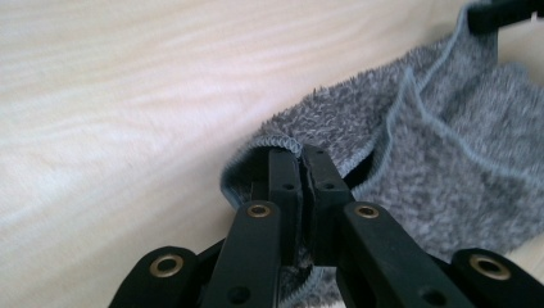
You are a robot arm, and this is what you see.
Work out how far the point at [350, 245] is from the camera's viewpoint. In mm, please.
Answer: It's roughly 67 mm from the lens.
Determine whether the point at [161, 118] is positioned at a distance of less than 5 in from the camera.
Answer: no
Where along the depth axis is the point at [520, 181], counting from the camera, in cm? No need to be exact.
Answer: 20 cm or so.
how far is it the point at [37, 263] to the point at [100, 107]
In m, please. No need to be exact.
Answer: That's roughly 0.08 m.
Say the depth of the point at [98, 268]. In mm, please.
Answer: About 118 mm.
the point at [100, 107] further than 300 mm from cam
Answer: no
